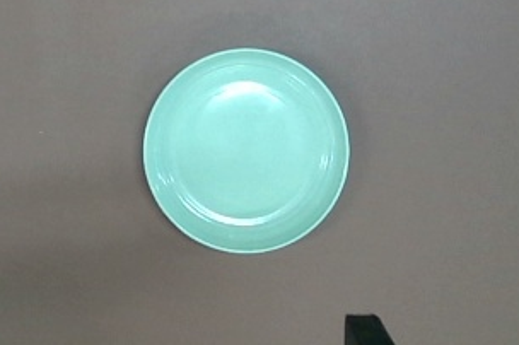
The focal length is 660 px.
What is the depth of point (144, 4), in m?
0.66
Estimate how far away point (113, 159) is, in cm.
66.4
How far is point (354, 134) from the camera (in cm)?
65.8
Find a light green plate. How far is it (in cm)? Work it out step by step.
Location: (246, 151)
Opposite edges: (142, 151), (350, 151)
Apparent size = 350 - 142 = 208 px
Real size ≈ 20.1 cm
Distance from the camera = focal length * real size / apparent size = 660 * 20.1 / 208 = 63.8 cm
